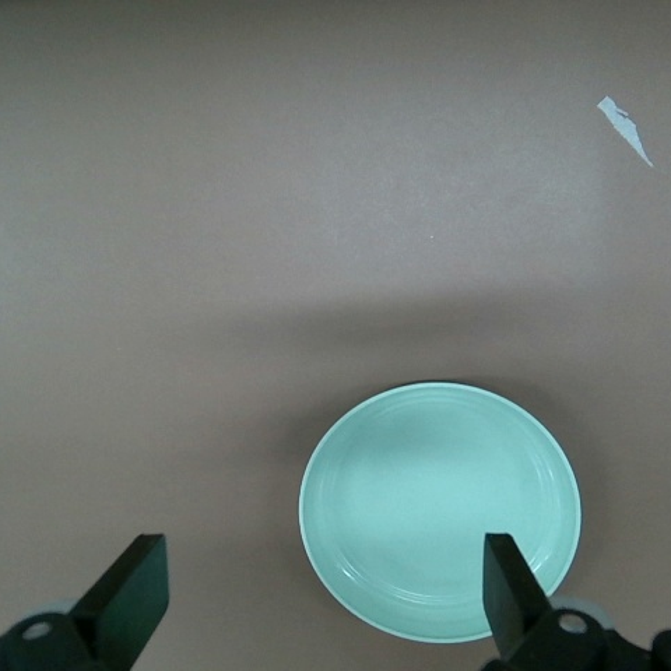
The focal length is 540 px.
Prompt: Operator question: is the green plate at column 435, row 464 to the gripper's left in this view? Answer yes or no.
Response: No

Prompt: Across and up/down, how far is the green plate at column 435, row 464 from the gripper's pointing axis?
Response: Right 6.5cm; down 4.8cm

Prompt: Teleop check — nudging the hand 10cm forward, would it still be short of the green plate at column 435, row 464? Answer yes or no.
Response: Yes

